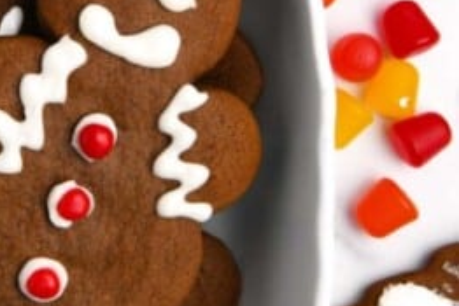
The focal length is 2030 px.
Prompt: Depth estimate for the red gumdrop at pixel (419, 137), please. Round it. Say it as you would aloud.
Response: fifty-six centimetres

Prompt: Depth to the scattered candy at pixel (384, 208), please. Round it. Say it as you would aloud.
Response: fifty-six centimetres

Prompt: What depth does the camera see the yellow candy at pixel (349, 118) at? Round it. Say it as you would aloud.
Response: fifty-six centimetres

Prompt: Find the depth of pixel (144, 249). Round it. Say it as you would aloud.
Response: forty-nine centimetres

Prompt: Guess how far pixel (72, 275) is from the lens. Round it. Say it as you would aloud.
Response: forty-nine centimetres

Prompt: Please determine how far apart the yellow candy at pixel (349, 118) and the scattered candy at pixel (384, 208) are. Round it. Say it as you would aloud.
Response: three centimetres

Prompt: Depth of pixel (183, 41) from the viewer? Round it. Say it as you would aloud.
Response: forty-nine centimetres

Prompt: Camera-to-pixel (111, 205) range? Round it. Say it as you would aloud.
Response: forty-nine centimetres

